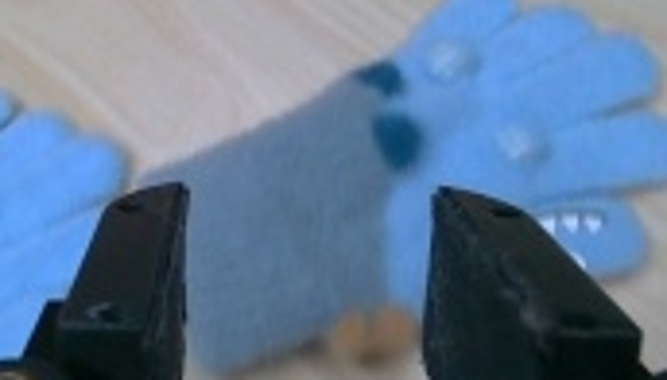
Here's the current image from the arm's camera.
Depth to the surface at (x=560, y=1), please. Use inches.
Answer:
9.6
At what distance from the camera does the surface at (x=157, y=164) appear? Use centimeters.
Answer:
22.0
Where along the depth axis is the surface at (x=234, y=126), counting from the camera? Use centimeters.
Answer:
22.5
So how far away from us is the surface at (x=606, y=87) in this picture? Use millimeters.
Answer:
225
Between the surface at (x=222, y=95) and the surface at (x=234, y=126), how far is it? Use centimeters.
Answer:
1.1
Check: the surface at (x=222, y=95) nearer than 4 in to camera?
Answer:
No.
